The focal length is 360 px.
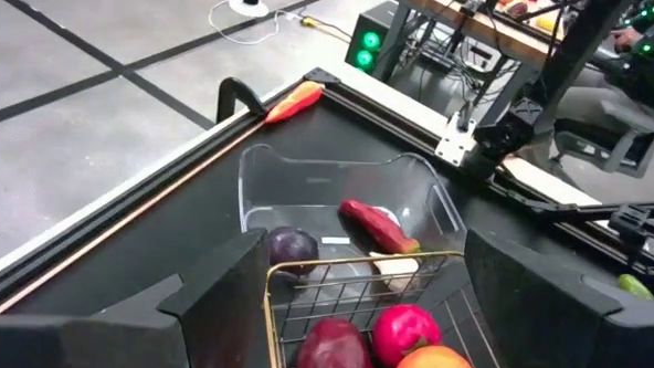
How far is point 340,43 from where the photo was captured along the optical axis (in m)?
2.775

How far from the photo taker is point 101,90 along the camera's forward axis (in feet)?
5.902

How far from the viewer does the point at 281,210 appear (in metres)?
0.500

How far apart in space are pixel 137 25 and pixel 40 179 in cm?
131.4

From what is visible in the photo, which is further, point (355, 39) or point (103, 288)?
point (355, 39)

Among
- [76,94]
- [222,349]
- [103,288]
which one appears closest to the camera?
[222,349]

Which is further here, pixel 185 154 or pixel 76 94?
pixel 76 94

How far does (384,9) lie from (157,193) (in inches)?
81.74

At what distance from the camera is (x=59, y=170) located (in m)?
1.430

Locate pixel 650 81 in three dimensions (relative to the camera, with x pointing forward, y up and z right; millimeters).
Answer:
(1493, 448, 1407)

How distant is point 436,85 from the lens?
2467mm

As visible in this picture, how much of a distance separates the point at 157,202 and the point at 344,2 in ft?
11.156

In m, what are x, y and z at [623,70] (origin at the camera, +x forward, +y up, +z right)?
(1.486, 0.492, 1.282)

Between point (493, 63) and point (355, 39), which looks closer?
point (355, 39)

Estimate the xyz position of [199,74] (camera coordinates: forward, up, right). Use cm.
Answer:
(207.9, 63.0, -73.3)

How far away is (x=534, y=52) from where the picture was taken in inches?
51.81

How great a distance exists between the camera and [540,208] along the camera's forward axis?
23.74 inches

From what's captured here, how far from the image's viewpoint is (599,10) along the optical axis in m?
0.447

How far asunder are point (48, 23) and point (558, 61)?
2.562 meters

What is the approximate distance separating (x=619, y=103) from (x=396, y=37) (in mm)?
1097

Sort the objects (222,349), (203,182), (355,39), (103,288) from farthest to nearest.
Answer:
(355,39), (203,182), (103,288), (222,349)

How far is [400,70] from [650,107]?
1.368 meters

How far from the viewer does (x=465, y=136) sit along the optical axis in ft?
2.305
